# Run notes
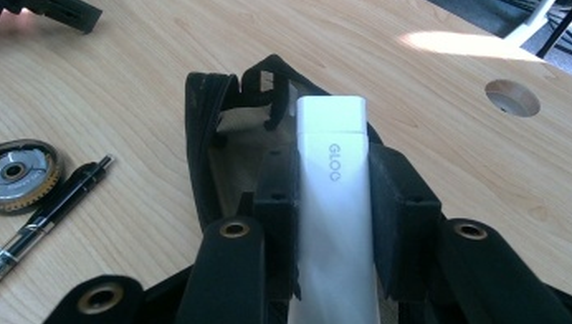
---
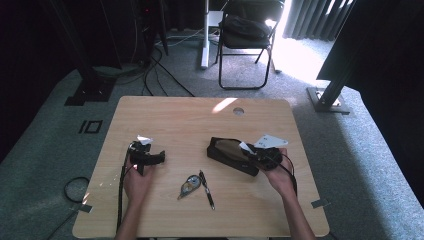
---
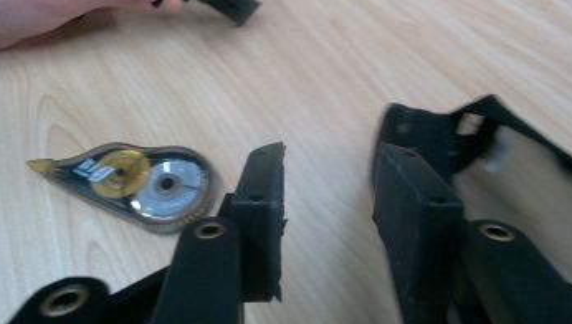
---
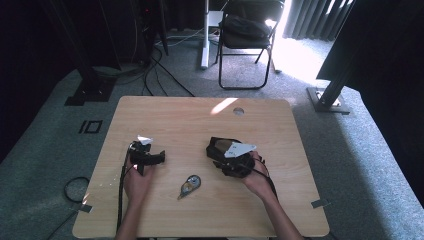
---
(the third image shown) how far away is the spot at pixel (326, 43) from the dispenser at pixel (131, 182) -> 183 millimetres
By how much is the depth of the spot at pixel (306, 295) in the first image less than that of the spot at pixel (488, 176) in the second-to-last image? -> 121 millimetres
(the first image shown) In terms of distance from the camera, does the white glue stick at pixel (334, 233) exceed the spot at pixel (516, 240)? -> nope
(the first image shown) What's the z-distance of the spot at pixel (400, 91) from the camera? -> 312 millimetres
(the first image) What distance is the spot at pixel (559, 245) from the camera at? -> 233 millimetres
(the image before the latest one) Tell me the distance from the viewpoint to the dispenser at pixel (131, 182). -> 193 millimetres
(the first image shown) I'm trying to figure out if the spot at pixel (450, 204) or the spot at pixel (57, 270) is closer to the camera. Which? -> the spot at pixel (57, 270)
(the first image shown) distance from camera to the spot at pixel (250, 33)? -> 344 millimetres
